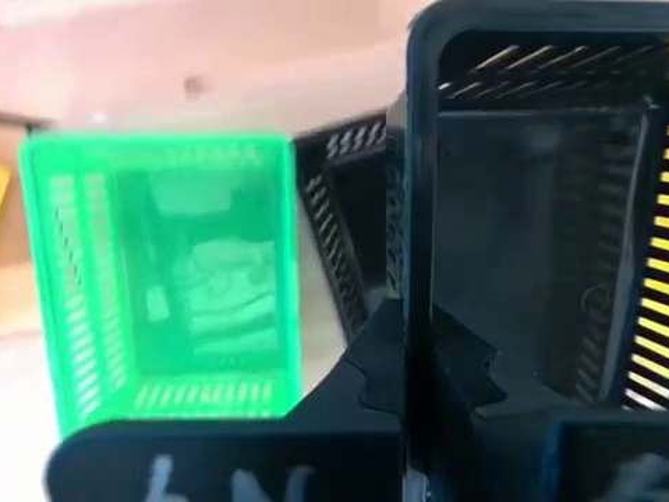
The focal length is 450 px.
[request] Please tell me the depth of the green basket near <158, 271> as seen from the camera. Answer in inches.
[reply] Depth: 10.7 inches.
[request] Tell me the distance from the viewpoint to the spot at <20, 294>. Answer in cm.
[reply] That's 28.7 centimeters.
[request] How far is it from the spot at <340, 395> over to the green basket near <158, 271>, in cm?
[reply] Somewhere around 23.6 centimeters.
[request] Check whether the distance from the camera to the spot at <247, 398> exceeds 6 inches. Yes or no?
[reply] Yes
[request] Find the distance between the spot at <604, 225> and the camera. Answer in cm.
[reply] The camera is 19.3 centimeters from the spot at <604, 225>.
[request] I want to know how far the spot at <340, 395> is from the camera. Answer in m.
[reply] Roughly 0.062 meters.
